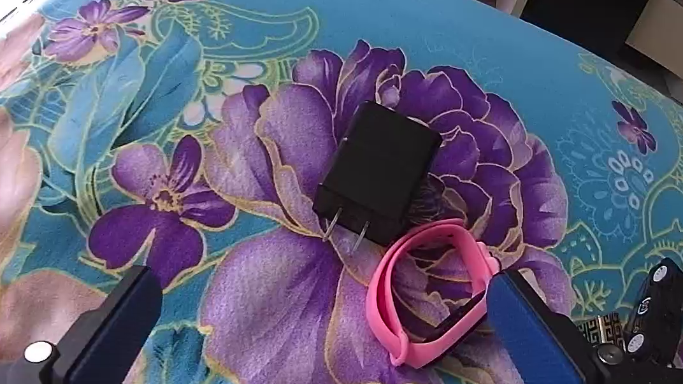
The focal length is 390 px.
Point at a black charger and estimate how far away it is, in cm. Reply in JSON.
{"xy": [383, 158], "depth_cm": 16.2}
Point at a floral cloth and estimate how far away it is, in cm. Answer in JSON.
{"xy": [167, 109], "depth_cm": 19.5}
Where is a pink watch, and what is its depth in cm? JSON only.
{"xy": [478, 262], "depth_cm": 15.4}
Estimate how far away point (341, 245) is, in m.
0.164
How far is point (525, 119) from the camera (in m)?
0.218
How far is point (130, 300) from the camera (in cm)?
8.9
